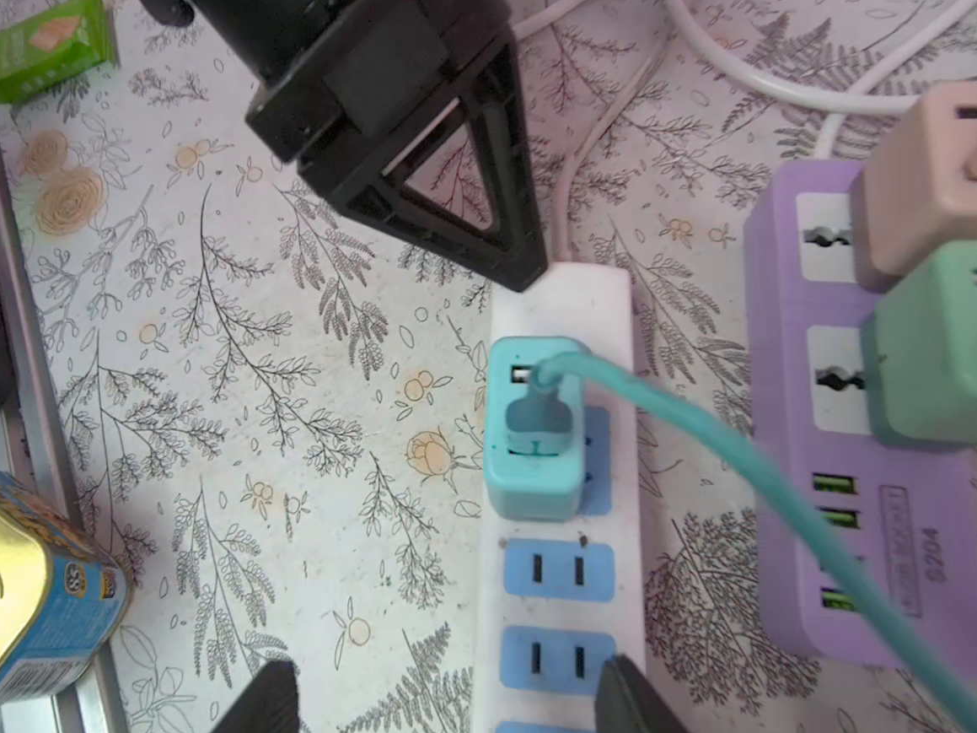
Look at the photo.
- Would the green charger located at (975, 336) be to the right of the fingers in this picture?
Options: No | Yes
- Yes
- To place the teal USB charger plug located at (532, 423) at the green charger located at (975, 336), which direction across the image would it travel, left or right?
Options: right | left
- right
- what side of the gripper is the purple power strip located at (897, 494) on, horizontally speaking, in this image?
Options: right | left
- right
- To get the purple power strip located at (897, 494) onto the green charger located at (975, 336), is the required image direction down or up?
Options: up | down
- up
- In which vertical direction, as seen in the image, should the gripper move to get farther from the teal USB charger plug located at (532, 423)?
Options: down | up
- down
